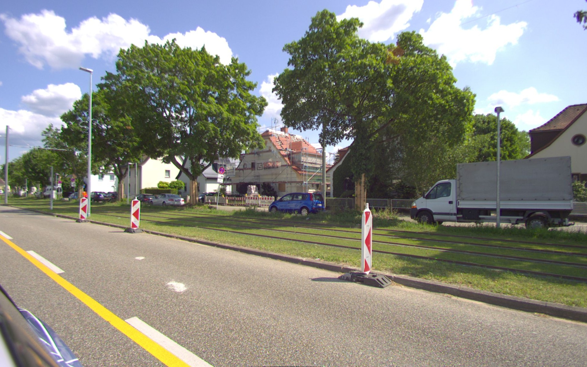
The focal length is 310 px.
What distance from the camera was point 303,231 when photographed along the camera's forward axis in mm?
11926

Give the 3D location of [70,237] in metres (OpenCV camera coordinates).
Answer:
(-7.11, 1.73, 9.91)

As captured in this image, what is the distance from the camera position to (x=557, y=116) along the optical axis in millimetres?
24037

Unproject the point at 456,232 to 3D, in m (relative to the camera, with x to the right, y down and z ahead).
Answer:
(6.25, 1.82, 11.35)

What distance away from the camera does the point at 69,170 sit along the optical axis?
5152 cm

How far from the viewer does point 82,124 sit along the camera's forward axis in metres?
37.5

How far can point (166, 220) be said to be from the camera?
56.3ft

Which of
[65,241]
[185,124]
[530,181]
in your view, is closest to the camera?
[65,241]

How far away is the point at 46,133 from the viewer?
153 ft

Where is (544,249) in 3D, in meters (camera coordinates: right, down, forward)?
(6.93, 1.75, 8.28)

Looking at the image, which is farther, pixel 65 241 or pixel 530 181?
pixel 530 181

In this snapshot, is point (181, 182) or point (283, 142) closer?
point (283, 142)

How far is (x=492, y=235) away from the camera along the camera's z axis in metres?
10.6

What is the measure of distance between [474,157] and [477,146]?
0.94 m

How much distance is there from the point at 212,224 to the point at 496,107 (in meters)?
12.8

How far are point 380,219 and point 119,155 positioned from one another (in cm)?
3247

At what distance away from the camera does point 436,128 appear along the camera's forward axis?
45.9 feet

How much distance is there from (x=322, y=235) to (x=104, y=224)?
10.3 m

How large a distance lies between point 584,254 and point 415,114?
10.2 meters

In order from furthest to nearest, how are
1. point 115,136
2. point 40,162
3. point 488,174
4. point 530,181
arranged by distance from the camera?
1. point 40,162
2. point 115,136
3. point 488,174
4. point 530,181

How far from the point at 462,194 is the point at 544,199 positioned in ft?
8.87

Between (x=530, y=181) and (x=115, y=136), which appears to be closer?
(x=530, y=181)

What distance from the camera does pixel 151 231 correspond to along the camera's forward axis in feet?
37.7
